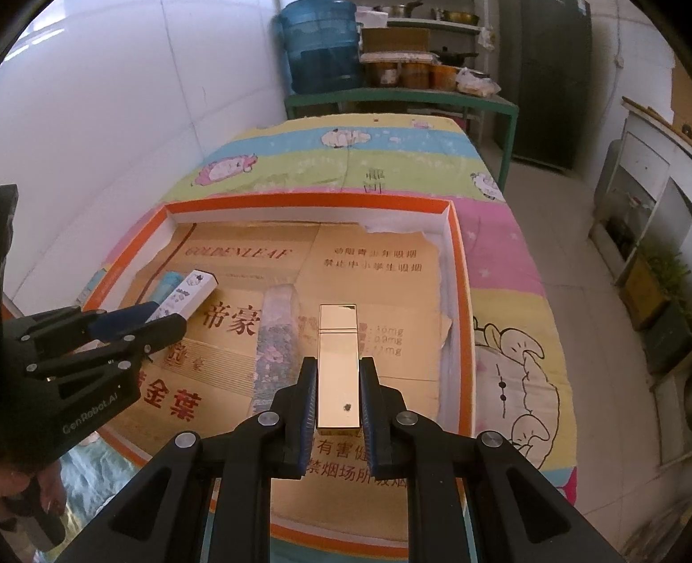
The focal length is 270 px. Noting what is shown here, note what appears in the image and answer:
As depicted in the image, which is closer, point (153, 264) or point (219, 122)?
point (153, 264)

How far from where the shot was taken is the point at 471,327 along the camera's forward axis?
125mm

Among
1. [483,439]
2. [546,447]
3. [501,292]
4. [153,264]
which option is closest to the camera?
[483,439]

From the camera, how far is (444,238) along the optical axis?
0.205 m

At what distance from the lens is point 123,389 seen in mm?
82

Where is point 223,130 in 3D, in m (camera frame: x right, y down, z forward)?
(-0.279, -0.351, 0.518)

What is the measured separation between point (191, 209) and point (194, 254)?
59 mm

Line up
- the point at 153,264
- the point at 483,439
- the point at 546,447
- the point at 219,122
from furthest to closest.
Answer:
the point at 219,122
the point at 153,264
the point at 546,447
the point at 483,439

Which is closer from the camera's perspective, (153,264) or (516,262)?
(516,262)

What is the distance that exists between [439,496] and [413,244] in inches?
7.39

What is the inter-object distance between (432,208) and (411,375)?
132 millimetres

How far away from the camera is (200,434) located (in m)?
0.125

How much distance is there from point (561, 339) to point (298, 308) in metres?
0.896

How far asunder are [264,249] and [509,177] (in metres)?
1.678

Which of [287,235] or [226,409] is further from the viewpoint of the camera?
[287,235]

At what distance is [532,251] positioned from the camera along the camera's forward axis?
944 mm

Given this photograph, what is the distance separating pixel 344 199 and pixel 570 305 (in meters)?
0.982

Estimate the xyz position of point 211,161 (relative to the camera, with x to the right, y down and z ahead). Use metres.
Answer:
(-0.248, -0.227, 0.436)

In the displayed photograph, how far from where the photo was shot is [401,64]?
2.353 feet

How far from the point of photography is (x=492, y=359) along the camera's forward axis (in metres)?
0.146

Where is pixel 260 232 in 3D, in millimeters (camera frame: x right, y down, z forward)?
(-79, -46, 245)

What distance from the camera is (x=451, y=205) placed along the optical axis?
0.199 meters

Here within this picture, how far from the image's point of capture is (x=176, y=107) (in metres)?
0.361
